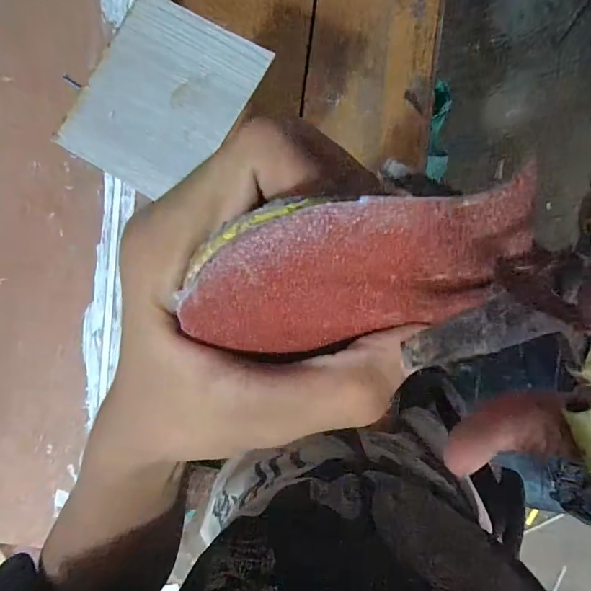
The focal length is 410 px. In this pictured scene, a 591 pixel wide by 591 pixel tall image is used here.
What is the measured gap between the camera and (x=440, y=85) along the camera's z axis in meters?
1.26

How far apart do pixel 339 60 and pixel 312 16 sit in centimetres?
7.9

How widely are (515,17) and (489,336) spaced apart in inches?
68.94

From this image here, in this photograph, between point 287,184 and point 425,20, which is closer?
point 287,184

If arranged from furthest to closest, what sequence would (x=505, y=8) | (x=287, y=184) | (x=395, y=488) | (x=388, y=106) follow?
(x=505, y=8)
(x=388, y=106)
(x=395, y=488)
(x=287, y=184)

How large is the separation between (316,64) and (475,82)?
1086 millimetres

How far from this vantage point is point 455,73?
1.40m

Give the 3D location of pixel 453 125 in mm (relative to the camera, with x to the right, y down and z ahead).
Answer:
(554, -591, 1468)

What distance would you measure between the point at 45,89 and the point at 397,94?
0.47 metres

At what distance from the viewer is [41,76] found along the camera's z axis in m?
0.57

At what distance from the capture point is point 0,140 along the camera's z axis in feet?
1.78

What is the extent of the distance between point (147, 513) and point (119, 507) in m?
0.01

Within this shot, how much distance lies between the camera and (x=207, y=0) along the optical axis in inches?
23.02

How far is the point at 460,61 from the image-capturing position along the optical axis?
138.4 centimetres

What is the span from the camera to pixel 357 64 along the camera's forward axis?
1.817 ft

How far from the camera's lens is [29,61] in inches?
21.89

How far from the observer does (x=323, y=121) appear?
1.781ft

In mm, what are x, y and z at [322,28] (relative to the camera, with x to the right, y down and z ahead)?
(37, -356, 569)

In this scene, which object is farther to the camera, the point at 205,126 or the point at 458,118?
the point at 458,118

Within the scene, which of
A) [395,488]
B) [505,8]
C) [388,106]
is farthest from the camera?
[505,8]

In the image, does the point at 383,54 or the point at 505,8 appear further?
the point at 505,8

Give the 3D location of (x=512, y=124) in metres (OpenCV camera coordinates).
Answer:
(0.709, -0.553, 1.370)

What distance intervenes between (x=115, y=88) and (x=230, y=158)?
0.30 meters
